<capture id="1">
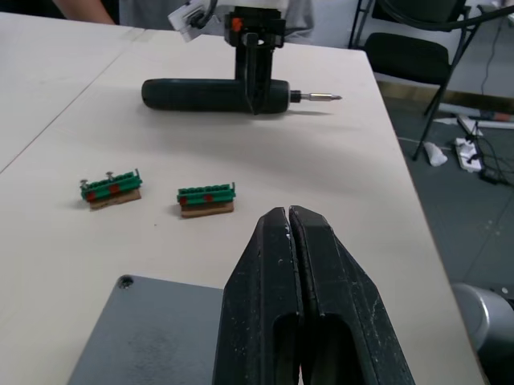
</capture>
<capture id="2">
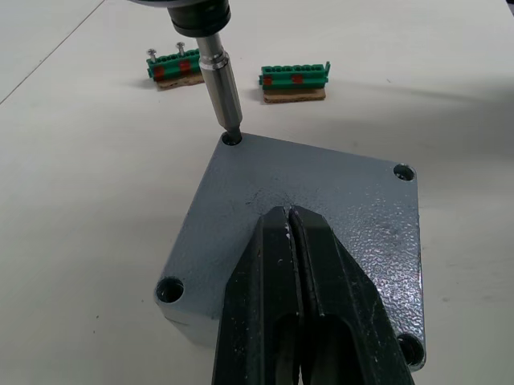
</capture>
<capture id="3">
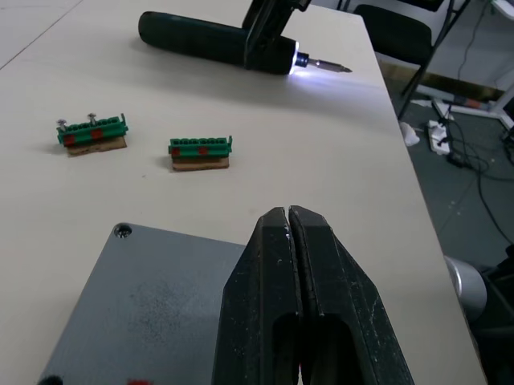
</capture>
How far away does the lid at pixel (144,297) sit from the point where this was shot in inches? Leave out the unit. 4.8
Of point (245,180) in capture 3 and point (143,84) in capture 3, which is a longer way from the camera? point (143,84) in capture 3
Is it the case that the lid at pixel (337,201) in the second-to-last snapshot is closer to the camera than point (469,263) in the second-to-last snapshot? Yes.
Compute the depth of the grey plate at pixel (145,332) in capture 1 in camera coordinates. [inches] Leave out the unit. 5.5
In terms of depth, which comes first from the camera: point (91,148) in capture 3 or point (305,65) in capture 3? point (91,148) in capture 3
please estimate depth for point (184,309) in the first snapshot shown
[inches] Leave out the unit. 5.8
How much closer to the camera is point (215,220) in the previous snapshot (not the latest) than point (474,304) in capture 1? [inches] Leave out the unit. 8.4
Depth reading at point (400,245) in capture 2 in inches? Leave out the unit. 4.0
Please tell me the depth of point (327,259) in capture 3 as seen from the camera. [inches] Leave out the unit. 2.6
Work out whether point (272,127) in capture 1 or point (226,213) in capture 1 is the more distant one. point (272,127) in capture 1
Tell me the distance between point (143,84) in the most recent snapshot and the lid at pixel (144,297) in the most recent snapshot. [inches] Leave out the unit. 9.3
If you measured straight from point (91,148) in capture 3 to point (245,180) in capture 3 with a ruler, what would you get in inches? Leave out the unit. 4.5
